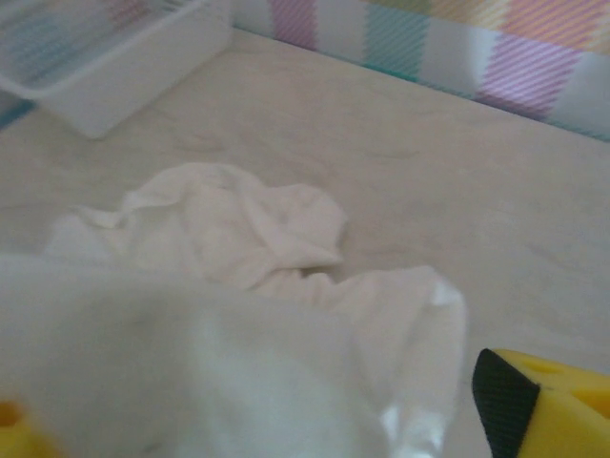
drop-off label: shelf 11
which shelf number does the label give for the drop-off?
the label says shelf 11.
Range to the spot at (x=218, y=269) (inches)?
about 14.1in
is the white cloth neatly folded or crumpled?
it's crumpled up.
What's the camera depth reading for the point at (x=115, y=67) (inches)?
about 17.4in
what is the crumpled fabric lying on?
it's lying on a pale beige surface.
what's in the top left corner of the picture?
a clear plastic container
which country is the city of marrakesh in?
morocco
